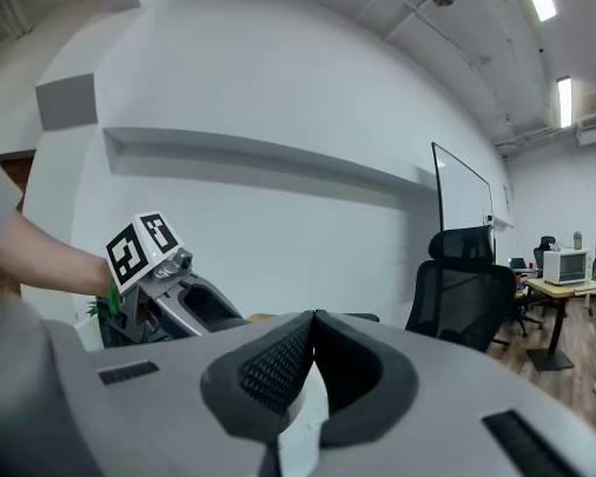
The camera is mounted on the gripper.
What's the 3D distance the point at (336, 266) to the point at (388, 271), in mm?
About 397 millimetres.
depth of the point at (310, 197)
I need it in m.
I'd say 0.883 metres.
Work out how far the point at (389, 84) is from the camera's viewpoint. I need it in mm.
Maybe 930 millimetres.
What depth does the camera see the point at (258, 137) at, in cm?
64.6 centimetres or so.
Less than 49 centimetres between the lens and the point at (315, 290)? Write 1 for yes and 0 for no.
0
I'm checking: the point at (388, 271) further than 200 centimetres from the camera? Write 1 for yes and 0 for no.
0
